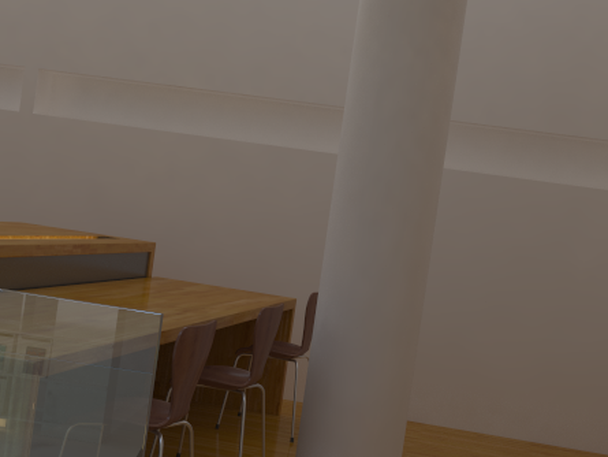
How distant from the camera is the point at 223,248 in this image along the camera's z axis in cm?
678

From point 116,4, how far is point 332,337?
9.81ft

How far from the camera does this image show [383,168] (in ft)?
15.4

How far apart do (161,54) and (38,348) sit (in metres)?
4.02

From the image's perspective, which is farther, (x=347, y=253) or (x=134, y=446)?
(x=347, y=253)

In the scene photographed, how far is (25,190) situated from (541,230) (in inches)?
116

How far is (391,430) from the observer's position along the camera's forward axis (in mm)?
4758

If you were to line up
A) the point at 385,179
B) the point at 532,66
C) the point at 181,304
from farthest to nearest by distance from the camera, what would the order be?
the point at 532,66
the point at 181,304
the point at 385,179

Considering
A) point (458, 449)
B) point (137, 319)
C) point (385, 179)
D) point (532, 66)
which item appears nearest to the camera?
point (137, 319)

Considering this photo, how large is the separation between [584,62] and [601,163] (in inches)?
22.6

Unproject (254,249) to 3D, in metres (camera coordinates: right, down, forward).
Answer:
(-0.27, 0.12, 6.74)

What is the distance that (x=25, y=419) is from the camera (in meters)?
3.06

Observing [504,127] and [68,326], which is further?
[504,127]

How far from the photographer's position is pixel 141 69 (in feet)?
22.6

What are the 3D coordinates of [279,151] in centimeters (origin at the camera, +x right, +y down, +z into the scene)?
(-14, -43, 672)

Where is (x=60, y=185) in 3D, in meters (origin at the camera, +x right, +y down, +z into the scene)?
(-1.39, -0.25, 6.98)

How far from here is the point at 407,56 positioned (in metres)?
4.67

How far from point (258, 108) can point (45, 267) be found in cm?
229

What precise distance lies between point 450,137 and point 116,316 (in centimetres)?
400

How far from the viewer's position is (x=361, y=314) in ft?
15.4

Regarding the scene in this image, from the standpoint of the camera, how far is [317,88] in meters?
6.68

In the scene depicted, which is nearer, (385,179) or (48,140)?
(385,179)

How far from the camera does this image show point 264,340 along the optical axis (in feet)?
14.9
